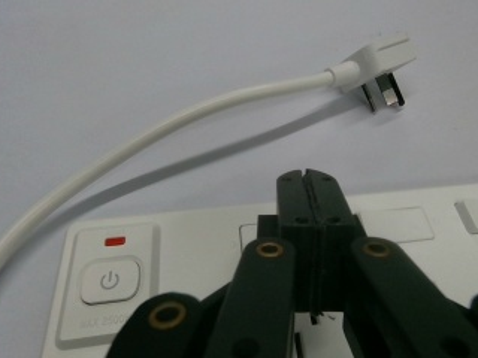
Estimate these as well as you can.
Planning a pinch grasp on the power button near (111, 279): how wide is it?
0.02 m
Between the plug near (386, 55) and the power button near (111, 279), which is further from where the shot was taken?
the plug
